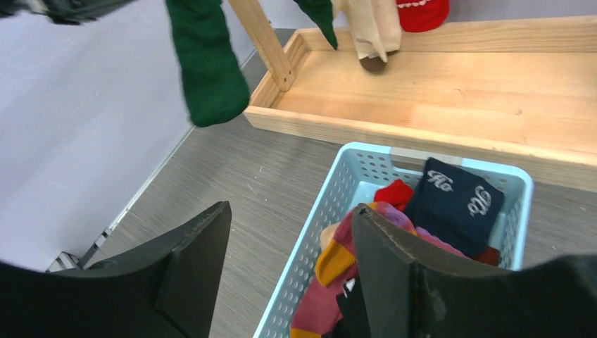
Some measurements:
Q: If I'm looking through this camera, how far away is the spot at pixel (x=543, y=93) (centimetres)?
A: 42 centimeters.
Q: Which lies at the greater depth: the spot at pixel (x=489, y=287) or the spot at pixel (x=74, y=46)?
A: The spot at pixel (x=74, y=46).
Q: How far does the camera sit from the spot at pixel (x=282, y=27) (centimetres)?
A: 83 centimeters.
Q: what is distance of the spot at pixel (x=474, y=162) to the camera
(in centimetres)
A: 33 centimeters.
